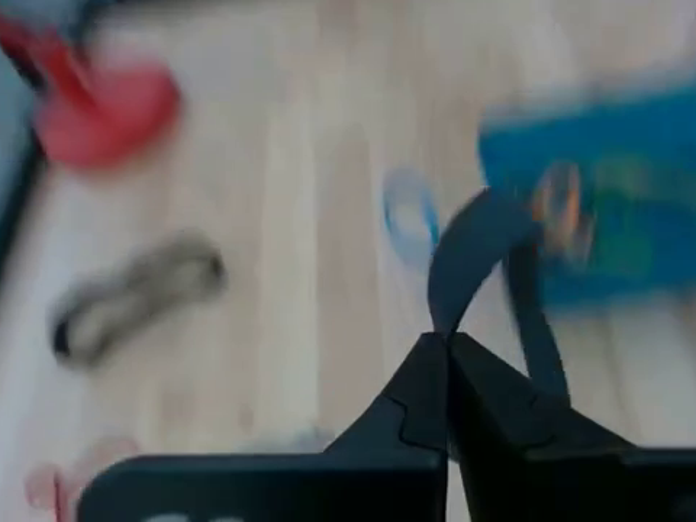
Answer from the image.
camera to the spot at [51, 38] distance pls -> 45.3 cm
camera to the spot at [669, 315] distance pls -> 27.6 cm
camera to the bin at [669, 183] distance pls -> 30.4 cm
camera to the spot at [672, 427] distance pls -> 24.7 cm
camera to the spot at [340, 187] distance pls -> 40.0 cm
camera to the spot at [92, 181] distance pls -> 49.1 cm
